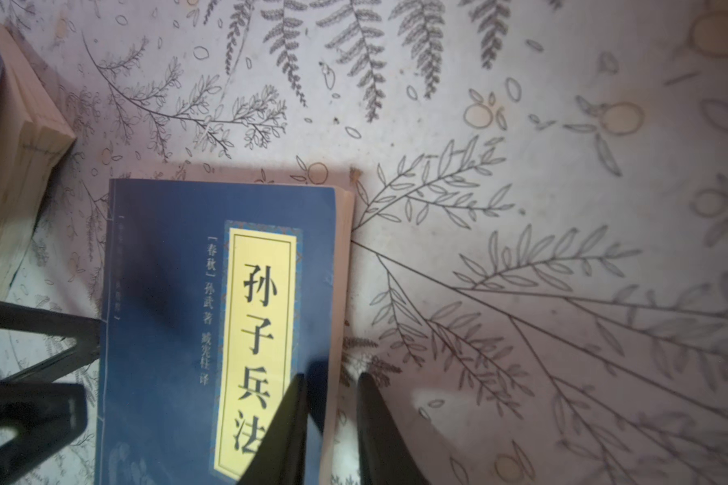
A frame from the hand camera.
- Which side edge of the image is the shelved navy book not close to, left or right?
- right
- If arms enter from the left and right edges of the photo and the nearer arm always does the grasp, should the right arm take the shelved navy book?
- no
